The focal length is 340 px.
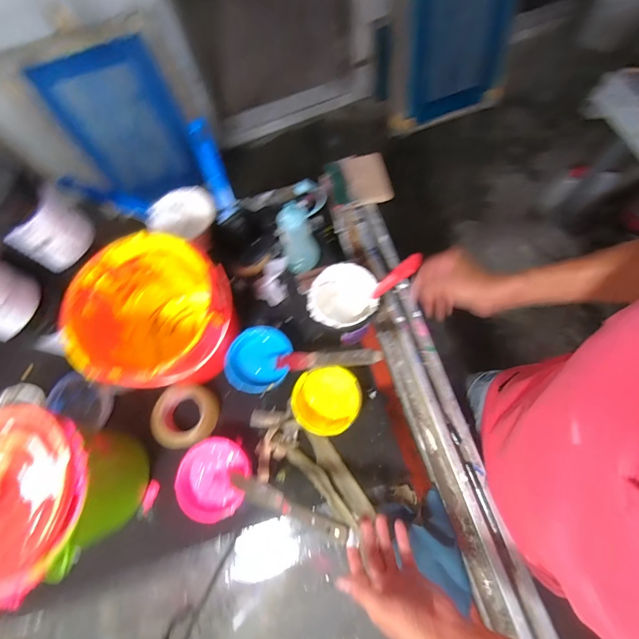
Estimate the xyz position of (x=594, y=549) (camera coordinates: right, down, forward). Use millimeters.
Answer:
(211, 176, 260)

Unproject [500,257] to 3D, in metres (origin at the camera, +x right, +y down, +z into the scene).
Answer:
(0.859, -0.293, 1.608)

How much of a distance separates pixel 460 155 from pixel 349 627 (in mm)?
2011

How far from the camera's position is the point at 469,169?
1.77 m

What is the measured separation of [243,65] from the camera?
1935 millimetres

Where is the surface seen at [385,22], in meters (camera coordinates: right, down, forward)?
(0.298, -1.337, 1.527)

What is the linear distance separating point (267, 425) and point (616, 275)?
0.57 metres

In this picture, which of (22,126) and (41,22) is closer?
(41,22)

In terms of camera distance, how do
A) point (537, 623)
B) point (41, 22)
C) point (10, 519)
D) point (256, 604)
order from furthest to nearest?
point (41, 22) → point (256, 604) → point (537, 623) → point (10, 519)

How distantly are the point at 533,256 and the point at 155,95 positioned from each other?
1682mm

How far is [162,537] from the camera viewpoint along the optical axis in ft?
1.95

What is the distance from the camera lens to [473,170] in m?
1.76

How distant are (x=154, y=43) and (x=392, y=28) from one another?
1053mm

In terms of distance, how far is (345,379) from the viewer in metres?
0.65

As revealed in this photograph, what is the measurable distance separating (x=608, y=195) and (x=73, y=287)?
169.9cm

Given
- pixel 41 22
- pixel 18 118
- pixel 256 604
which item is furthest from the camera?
pixel 18 118

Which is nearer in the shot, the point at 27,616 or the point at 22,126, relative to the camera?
the point at 27,616

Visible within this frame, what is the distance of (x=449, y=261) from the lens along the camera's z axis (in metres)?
0.51

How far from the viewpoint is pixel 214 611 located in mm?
558

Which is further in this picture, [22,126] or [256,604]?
[22,126]

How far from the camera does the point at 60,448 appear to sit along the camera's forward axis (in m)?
0.45

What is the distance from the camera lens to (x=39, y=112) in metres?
1.26

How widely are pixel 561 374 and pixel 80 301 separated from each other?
637 mm
